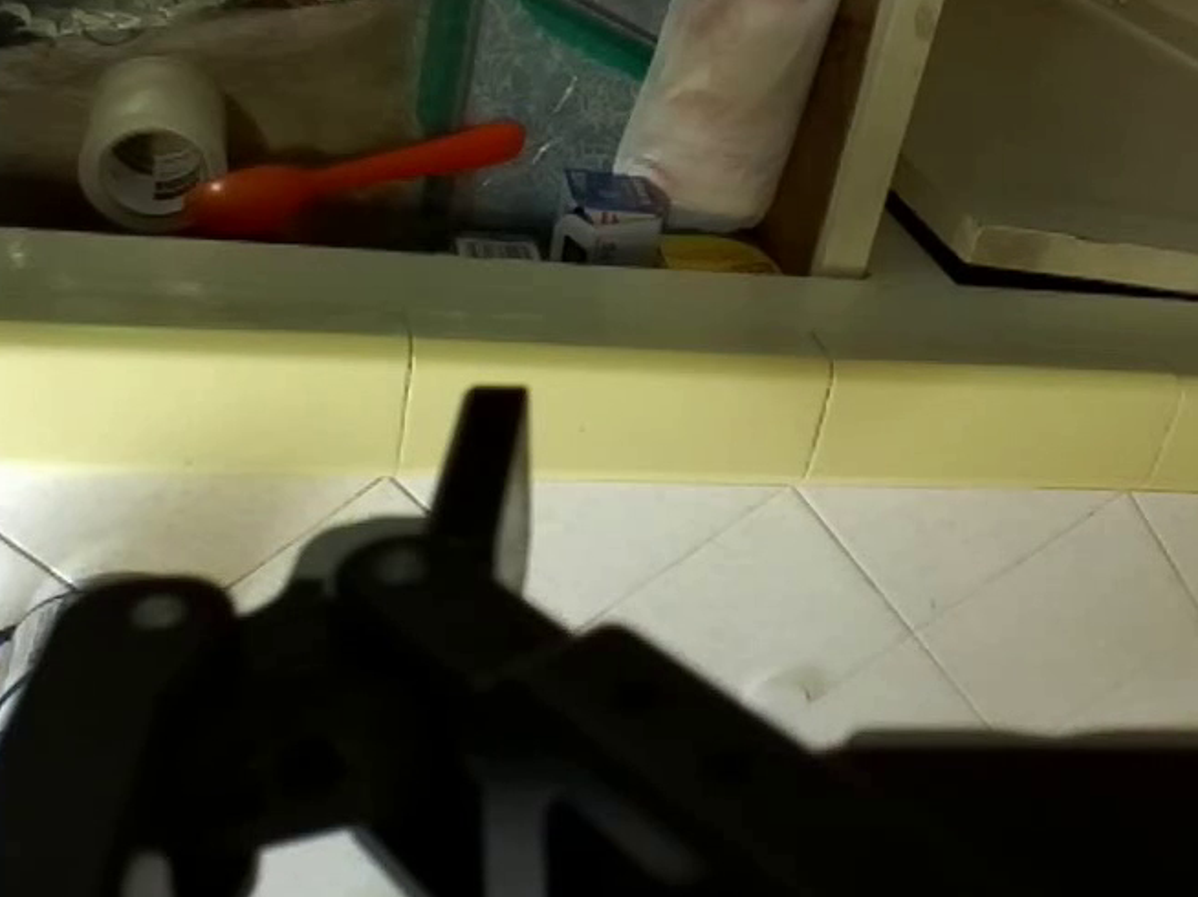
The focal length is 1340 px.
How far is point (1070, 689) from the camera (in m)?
0.63
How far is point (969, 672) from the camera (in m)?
0.60
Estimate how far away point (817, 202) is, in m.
0.60
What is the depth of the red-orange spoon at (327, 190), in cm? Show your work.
Physical size ≈ 14.9 cm
Endpoints: (192, 215), (515, 156)
Size in pixels = √((515 - 192)² + (215 - 156)²) = 328 px
Distance from the camera = focal length × physical size / size in pixels = 1340 × 14.9 / 328 = 60.9 cm
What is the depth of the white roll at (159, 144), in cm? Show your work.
Physical size ≈ 5.5 cm
Endpoints: (83, 144), (224, 144)
Size in pixels = 224 - 83 = 141 px
Distance from the camera = focal length × physical size / size in pixels = 1340 × 5.5 / 141 = 52.3 cm
